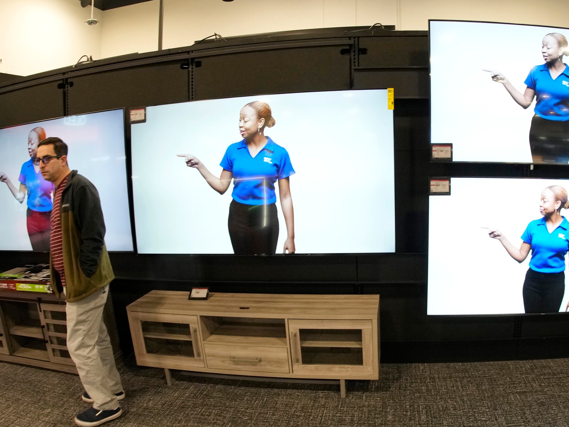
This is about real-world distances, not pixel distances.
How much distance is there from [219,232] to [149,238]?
22.7 inches

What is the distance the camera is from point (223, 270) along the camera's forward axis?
8.14ft

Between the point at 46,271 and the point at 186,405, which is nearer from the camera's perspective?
the point at 186,405

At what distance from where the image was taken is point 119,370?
254 cm

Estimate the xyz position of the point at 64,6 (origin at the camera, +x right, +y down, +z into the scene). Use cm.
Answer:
(-316, -299, 486)

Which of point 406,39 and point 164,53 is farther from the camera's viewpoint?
point 164,53

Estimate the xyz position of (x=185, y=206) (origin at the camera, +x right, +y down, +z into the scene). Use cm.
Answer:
(-70, -5, 233)

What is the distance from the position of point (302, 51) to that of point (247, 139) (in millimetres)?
764

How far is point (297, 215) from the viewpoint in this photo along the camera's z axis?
7.02 feet

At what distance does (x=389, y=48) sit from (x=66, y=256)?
7.95ft

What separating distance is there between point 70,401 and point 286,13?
472cm

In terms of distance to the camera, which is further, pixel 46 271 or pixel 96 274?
pixel 46 271

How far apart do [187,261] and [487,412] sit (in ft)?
7.34

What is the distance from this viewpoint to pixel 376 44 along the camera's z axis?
2.16m

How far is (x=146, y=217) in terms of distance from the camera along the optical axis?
2.45 metres

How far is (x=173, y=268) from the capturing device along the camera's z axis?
2588mm

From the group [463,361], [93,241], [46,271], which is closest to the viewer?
[93,241]

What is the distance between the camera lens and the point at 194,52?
246cm

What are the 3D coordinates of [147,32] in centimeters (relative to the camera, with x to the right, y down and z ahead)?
(-204, -272, 494)

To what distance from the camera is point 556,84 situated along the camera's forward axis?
73.5 inches

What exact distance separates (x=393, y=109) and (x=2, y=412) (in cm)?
319

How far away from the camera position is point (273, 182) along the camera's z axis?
2.15 m

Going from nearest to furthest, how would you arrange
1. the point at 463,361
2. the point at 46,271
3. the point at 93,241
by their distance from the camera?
1. the point at 93,241
2. the point at 463,361
3. the point at 46,271
